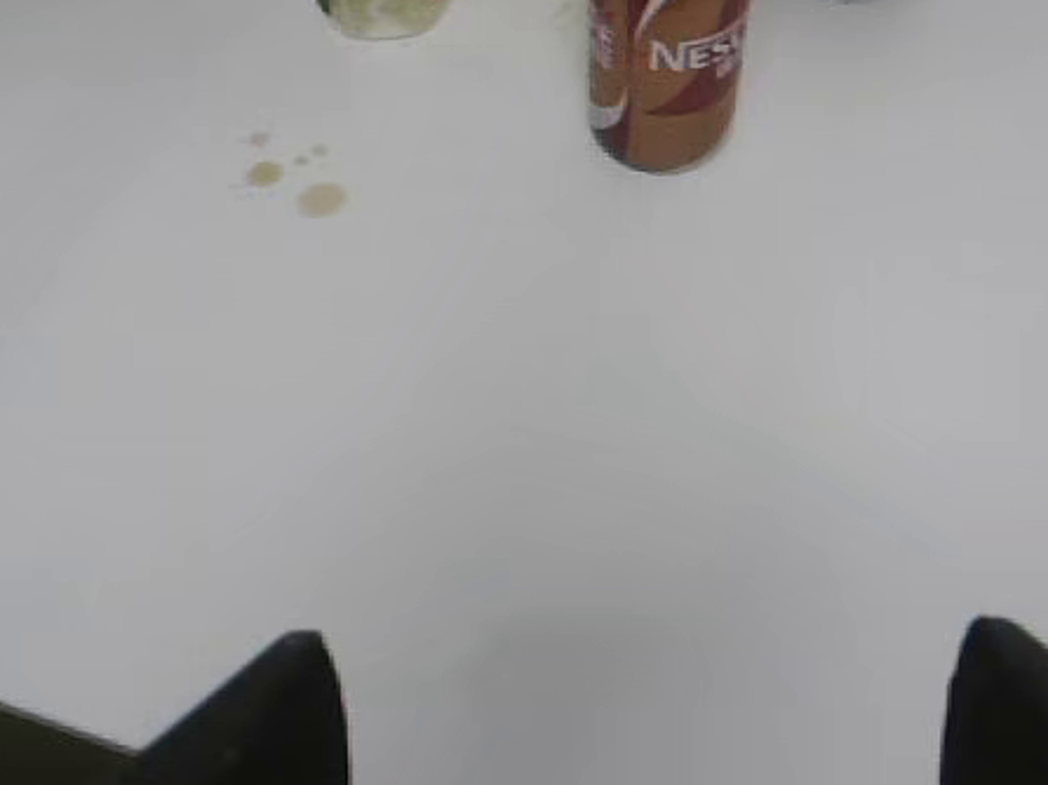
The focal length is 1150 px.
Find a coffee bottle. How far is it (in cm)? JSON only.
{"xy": [668, 12], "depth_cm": 37.7}
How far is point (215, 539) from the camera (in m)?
0.360
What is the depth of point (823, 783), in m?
0.332
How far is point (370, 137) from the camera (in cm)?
44.0
